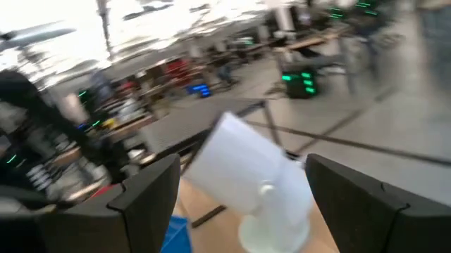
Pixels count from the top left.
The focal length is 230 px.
From where the fingers are now, what move reaches the blue basket at (177,242)? Give all three directions. Report lengths in cm. Answer: 7.7cm to the left, 21.3cm down, 14.6cm forward.
